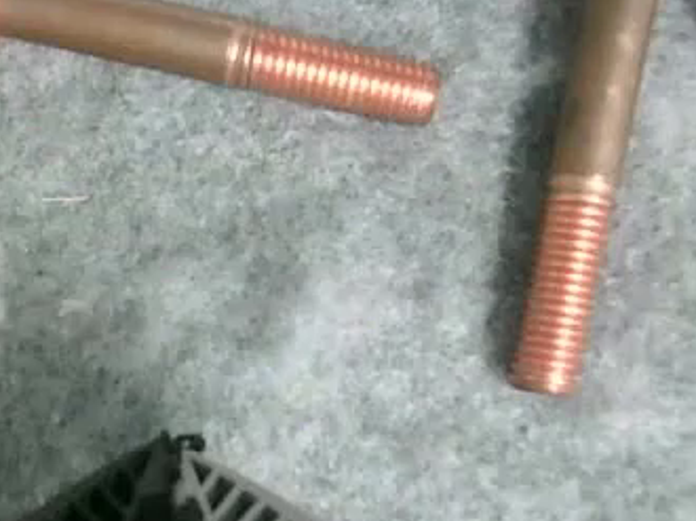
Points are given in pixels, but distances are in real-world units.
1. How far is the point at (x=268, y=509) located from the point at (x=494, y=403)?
39 millimeters.
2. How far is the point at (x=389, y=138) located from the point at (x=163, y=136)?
32 millimeters.
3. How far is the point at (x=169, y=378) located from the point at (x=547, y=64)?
68 millimeters.
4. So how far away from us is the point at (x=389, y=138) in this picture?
135 millimeters.
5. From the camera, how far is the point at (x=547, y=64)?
138 millimeters.
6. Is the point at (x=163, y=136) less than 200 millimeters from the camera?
Yep.
